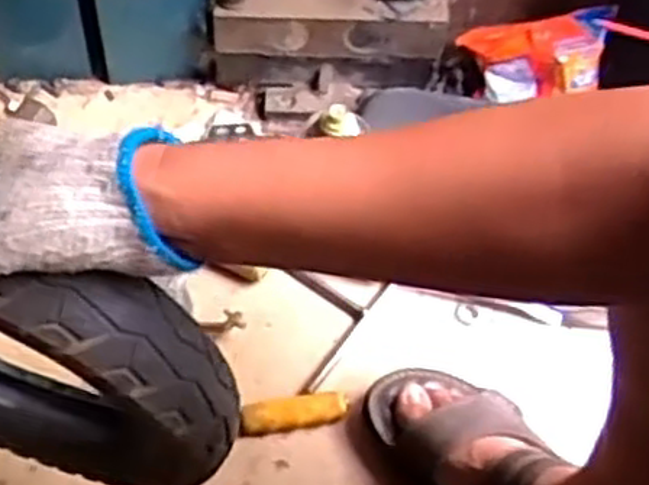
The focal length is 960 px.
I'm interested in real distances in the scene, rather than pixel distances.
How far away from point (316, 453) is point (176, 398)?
38.2cm

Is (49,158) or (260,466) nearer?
(49,158)

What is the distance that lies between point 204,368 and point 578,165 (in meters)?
0.23

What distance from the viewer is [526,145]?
0.41 metres

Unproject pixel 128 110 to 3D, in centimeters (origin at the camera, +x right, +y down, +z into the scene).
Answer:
(-22.5, -15.1, 108.0)

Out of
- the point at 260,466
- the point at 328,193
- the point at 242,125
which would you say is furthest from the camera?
the point at 242,125

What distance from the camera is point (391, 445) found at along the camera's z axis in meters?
0.85

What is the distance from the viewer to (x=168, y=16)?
1173 mm

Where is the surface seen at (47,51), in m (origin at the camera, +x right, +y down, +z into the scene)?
(-0.316, -0.218, 1.061)

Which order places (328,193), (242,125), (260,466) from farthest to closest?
(242,125), (260,466), (328,193)

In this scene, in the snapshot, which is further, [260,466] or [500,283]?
[260,466]

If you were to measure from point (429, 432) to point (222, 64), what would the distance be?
18.47 inches

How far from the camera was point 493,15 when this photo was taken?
1.11 m

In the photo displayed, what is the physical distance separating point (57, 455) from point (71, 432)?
23mm

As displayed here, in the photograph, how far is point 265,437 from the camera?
86.8 cm

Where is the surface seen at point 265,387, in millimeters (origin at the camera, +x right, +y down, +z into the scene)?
(-56, 136, 910)

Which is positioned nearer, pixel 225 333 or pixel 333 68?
pixel 225 333

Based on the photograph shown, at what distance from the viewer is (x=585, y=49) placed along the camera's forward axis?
1.05 m

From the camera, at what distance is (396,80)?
108.5 cm

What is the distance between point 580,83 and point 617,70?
3.9 centimetres

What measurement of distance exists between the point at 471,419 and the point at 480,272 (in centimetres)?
41.6

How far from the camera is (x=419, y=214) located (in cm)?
42.3

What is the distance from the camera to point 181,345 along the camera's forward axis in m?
0.50
